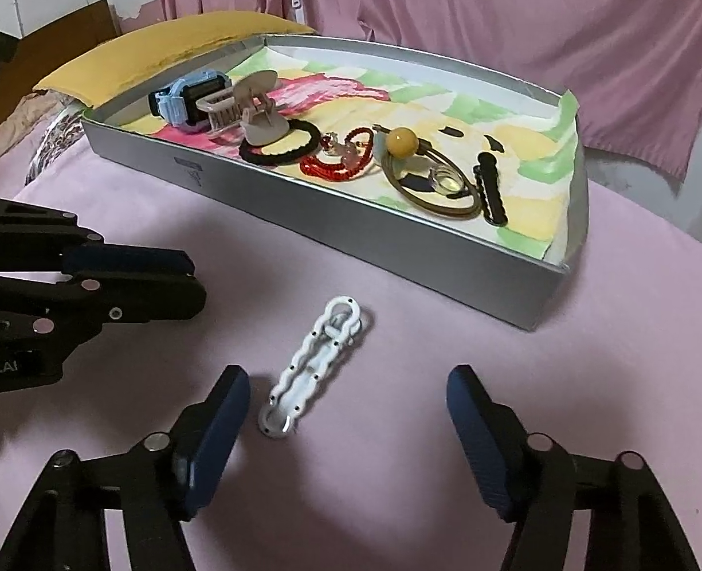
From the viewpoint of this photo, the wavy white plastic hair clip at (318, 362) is 129 mm away.
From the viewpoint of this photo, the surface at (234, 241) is 165 mm away.
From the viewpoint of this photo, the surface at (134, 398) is 116 mm away.
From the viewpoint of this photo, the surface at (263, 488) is 100 mm away.
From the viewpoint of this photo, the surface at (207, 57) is 296 mm away.
